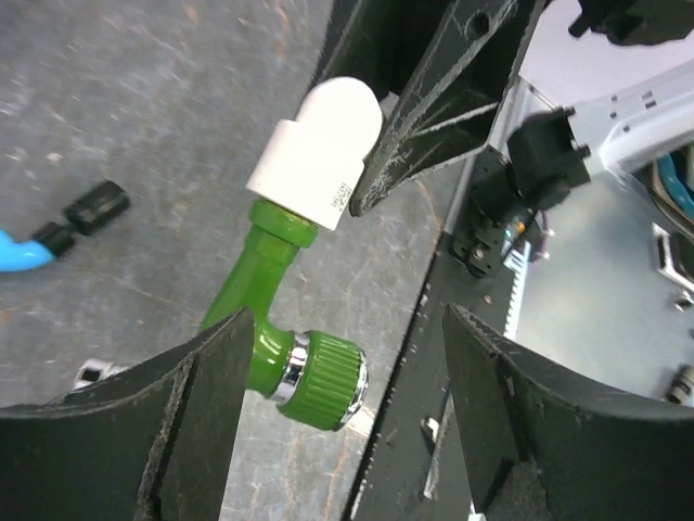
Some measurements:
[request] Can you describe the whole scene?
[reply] A green pipe-like fitting with a ribbed cap and a white elbow piece is seen close to dark gripper parts, above a worn grey surface. A blue and black object lies to the left. On the right there are black and white mechanical parts and a few small items on a pale surface.
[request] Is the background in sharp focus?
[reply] No, it is somewhat blurry.
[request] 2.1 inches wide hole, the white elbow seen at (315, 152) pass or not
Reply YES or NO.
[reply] YES
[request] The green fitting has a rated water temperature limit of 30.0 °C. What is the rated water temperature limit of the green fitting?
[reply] 30.0 °C
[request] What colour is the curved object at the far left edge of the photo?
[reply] The curved object at the far left edge is bright blue with a black end.
